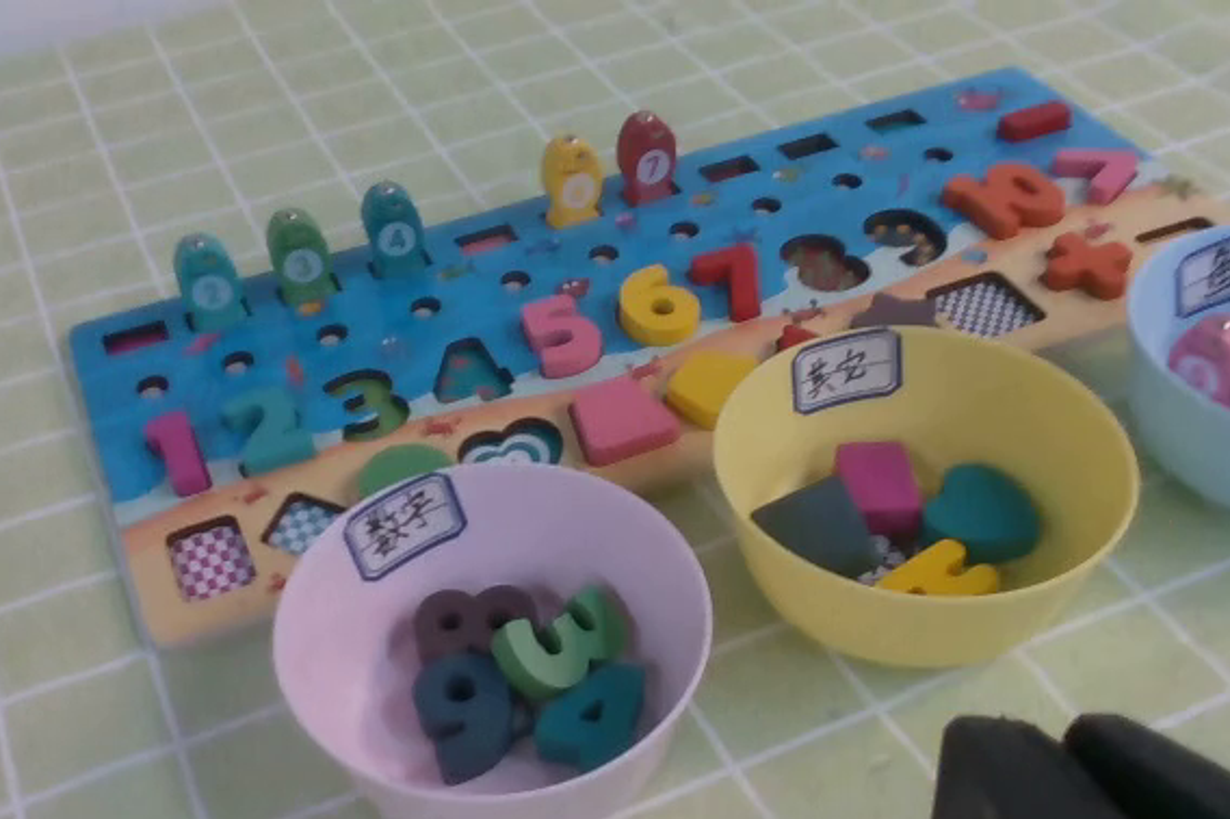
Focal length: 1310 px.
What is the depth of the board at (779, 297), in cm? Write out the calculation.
Real span ~ 44.0 cm
Endpoints: (105, 491), (1185, 182)
Span in the image = sqrt((1185 - 105)**2 + (491 - 182)**2) = 1123 px
Depth = focal length * real span / span in the image = 1310 * 44.0 / 1123 = 51.3 cm
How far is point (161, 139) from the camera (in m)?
0.63
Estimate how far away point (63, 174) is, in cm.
61.5
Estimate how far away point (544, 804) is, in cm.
32.2
